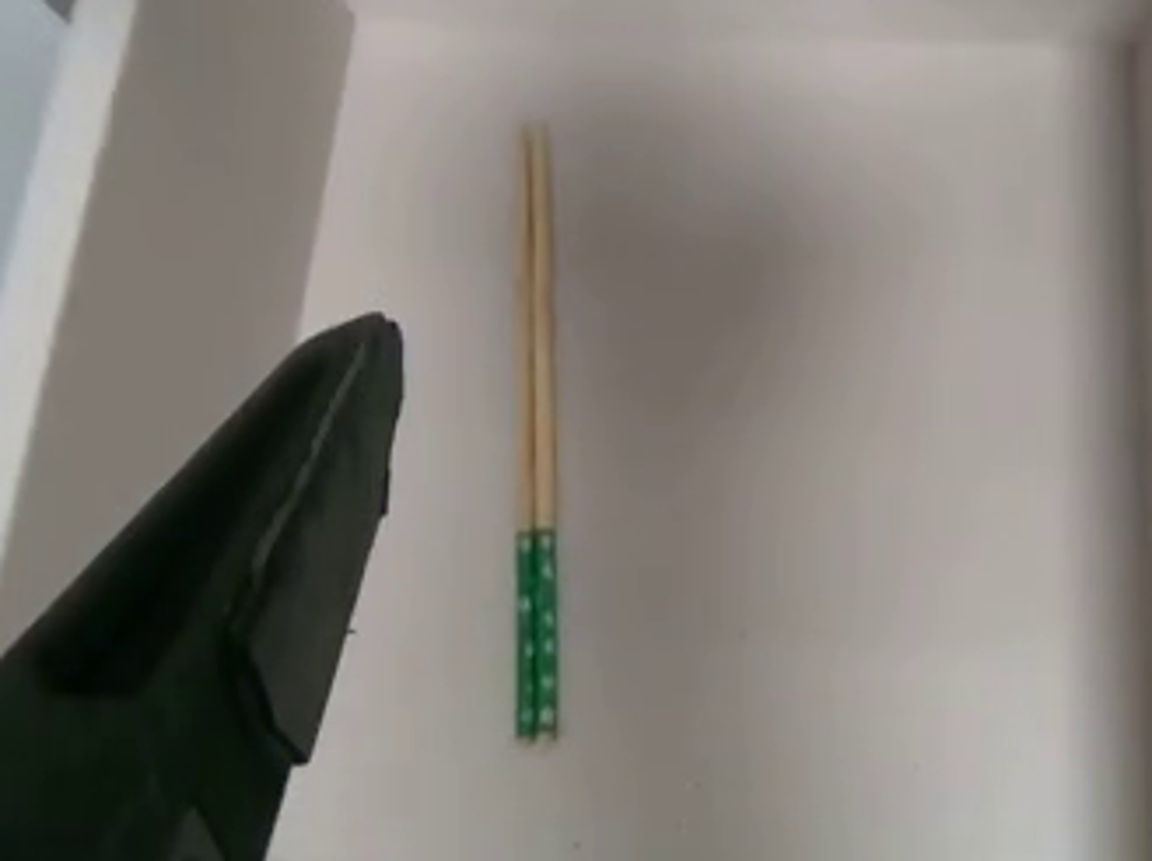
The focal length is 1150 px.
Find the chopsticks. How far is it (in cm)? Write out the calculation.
Pixel: (533, 439)
Opposite edges: (537, 127), (537, 740)
Apparent size = 740 - 127 = 613 px
Physical size ≈ 21.9 cm
Depth = focal length × physical size / apparent size = 1150 × 21.9 / 613 = 41.1 cm
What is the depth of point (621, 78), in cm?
42.5
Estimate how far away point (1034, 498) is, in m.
0.385
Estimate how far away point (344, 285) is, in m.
0.422
